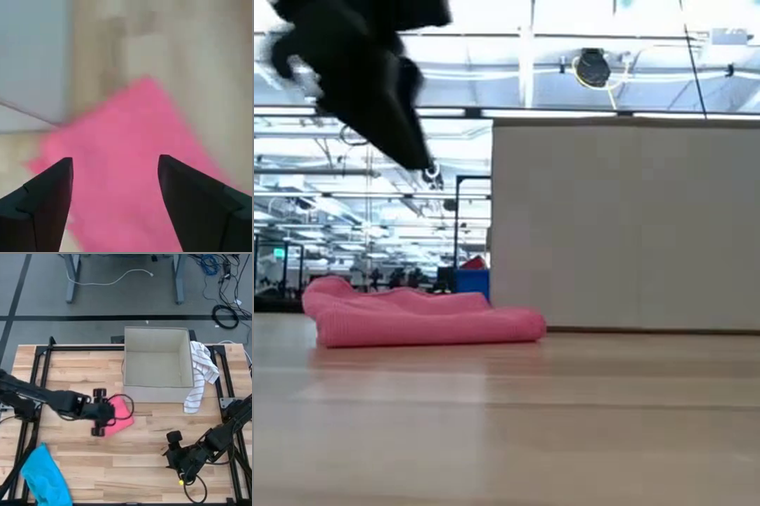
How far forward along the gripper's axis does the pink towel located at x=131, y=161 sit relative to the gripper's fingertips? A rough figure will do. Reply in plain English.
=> To be level with the pink towel located at x=131, y=161, the gripper must still advance 0.11 m.
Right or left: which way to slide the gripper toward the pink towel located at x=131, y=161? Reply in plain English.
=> From the hand's current position, the pink towel located at x=131, y=161 is to the right.
